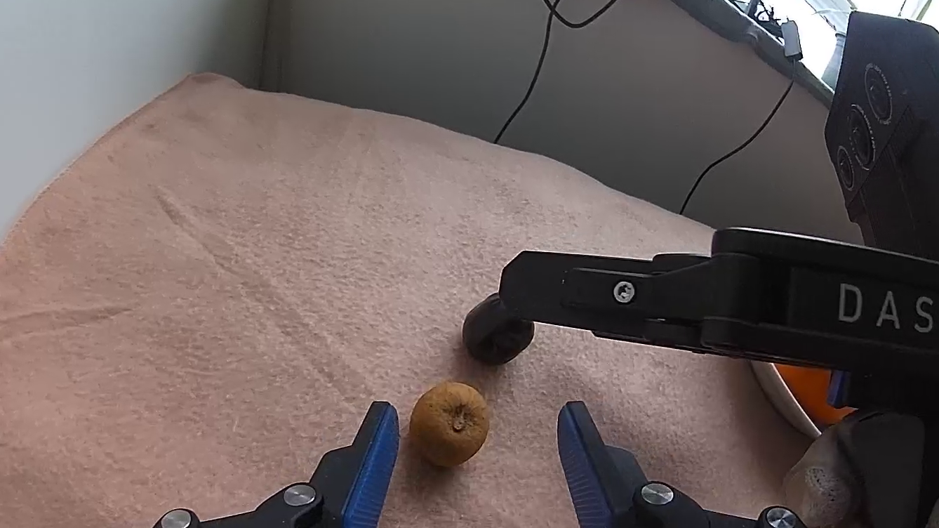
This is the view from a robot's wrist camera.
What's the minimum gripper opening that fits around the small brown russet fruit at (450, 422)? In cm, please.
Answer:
2.7 cm.
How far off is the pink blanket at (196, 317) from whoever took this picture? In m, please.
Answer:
0.135 m.
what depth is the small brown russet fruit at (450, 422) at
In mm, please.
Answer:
126 mm.
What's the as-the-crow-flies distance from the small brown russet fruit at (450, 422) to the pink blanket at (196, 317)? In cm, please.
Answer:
10.0 cm.
